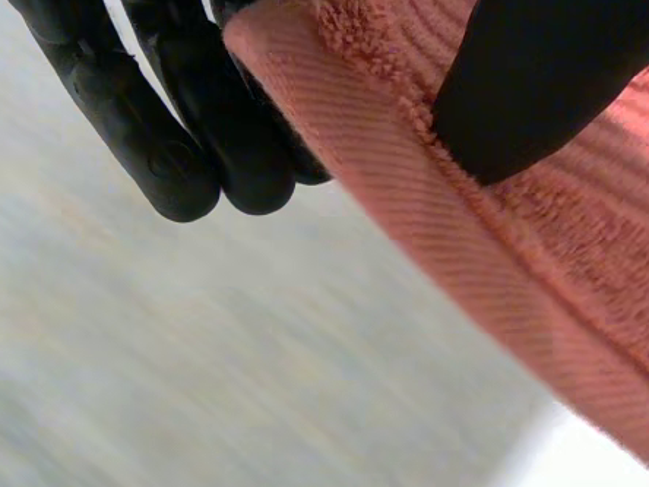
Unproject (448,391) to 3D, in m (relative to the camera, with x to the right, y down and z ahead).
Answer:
(0.109, 0.130, 0.510)

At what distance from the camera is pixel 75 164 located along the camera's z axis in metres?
0.454

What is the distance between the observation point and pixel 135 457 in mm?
466

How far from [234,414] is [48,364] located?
15.3cm

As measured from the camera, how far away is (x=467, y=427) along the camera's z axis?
51.2 centimetres

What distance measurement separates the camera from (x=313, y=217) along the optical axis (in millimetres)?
493

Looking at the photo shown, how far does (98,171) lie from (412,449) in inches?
13.92

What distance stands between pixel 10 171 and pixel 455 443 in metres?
0.435

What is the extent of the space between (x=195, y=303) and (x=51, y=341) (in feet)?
0.375

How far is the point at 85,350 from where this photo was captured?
0.457 metres

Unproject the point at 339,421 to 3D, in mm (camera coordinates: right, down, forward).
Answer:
(13, 152, 496)

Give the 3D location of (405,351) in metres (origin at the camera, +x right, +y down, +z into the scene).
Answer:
(0.071, 0.094, 0.505)

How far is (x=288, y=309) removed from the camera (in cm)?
49.0

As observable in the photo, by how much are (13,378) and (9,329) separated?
0.038 m

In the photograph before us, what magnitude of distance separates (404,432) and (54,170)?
14.32 inches

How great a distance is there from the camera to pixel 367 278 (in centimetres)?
50.1

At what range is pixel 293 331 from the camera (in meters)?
0.491

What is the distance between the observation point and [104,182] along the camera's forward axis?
458 millimetres
